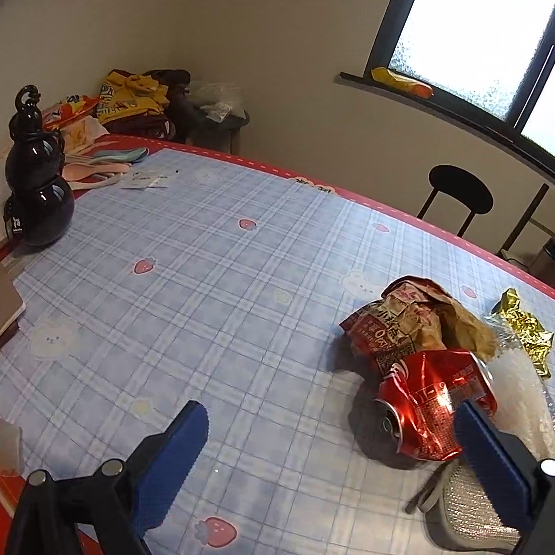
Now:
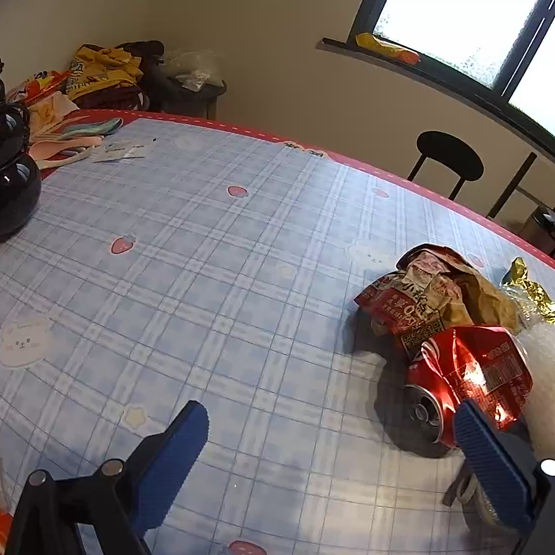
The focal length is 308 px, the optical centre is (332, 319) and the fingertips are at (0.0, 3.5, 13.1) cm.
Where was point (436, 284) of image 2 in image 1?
[410, 312]
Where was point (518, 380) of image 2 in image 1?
[482, 401]
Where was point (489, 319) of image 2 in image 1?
[466, 345]
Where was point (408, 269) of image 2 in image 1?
[386, 298]
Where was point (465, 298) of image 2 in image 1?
[443, 326]
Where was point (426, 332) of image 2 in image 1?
[399, 355]
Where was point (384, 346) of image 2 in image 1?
[362, 366]
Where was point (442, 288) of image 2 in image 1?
[416, 316]
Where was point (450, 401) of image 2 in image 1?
[412, 415]
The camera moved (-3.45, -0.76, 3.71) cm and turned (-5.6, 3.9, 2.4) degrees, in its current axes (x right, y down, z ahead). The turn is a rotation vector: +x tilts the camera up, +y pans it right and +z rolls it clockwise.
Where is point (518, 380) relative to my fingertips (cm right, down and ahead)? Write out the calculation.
Match in image 1: (482, 401)
Lens distortion: too large to triangulate
Depth: about 20.7 cm
Right of the camera: about 14.7 cm
Down from the camera: about 4.8 cm
Offset = (right, down, depth) - fingertips = (14.7, 4.8, 20.7) - (0.0, 3.5, 13.1) = (14.7, 1.3, 7.6) cm
Would the fingertips close on that exact spot? no
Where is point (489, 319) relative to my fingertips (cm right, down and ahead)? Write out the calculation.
Match in image 1: (466, 345)
Lens distortion: too large to triangulate
Depth: about 27.7 cm
Right of the camera: about 15.6 cm
Down from the camera: about 0.0 cm
Offset = (right, down, depth) - fingertips = (15.6, 0.0, 27.7) - (0.0, 3.5, 13.1) = (15.6, -3.5, 14.6) cm
Would the fingertips close on that exact spot? no
